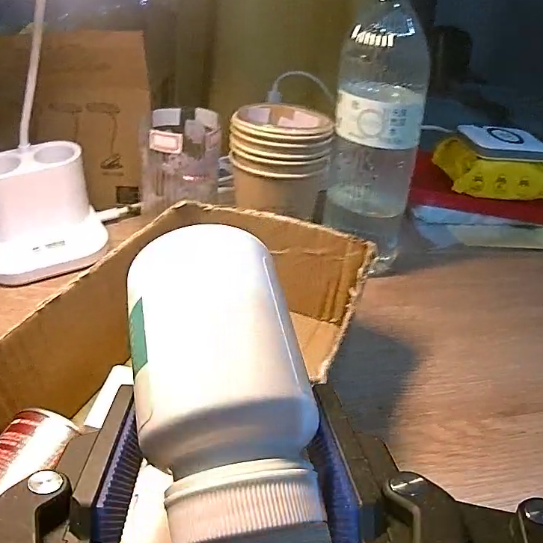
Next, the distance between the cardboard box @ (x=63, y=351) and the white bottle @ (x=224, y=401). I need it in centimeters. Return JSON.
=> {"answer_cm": 16}
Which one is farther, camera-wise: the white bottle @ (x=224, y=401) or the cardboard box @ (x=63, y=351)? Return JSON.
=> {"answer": "cardboard box"}
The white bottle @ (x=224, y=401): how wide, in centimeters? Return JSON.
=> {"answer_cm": 4}
